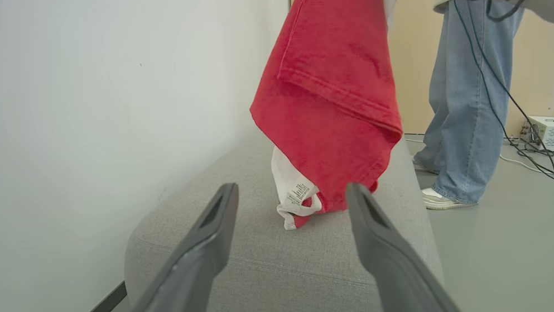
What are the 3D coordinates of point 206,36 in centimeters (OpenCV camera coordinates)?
(-26.9, -46.2, 108.8)

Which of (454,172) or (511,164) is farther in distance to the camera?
(511,164)

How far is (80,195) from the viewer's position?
0.704 m

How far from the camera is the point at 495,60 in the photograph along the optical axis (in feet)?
2.936

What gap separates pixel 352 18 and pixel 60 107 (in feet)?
2.213

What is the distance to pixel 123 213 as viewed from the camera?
32.43 inches

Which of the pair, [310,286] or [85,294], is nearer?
[310,286]

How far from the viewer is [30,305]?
601mm

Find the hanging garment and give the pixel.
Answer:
(330, 87)

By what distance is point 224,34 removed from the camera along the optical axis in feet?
3.915

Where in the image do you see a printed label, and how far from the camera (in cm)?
(293, 191), 41.3 cm

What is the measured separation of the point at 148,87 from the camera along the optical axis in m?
0.865

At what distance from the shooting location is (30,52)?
0.585 meters

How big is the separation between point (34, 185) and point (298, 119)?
616 millimetres

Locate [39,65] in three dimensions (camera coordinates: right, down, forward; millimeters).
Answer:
(-506, -194, 602)

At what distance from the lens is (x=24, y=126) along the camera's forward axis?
0.585m

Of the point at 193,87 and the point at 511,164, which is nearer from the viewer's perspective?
the point at 193,87

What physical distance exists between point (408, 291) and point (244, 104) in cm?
138.2

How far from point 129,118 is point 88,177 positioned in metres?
0.199
